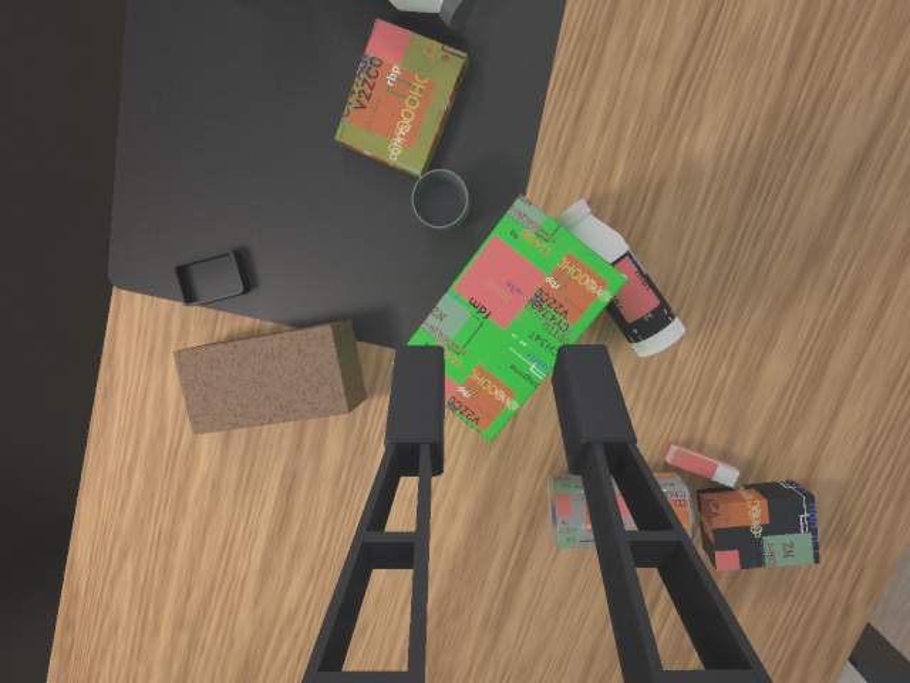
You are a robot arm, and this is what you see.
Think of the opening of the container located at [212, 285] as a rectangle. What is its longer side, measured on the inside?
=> Approximately 6 cm
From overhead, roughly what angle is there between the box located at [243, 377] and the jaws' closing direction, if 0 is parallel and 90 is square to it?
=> Approximately 10°
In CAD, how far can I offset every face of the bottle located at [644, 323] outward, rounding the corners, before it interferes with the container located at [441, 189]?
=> Approximately 8 cm
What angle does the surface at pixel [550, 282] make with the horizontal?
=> Approximately 0°
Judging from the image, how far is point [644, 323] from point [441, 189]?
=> Approximately 22 cm
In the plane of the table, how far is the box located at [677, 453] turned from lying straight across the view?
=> Approximately 20°
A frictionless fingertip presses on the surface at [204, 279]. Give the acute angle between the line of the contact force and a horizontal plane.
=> Approximately 90°
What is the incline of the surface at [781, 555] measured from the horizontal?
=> Approximately 0°
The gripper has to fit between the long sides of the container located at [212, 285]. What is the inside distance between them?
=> Approximately 4 cm
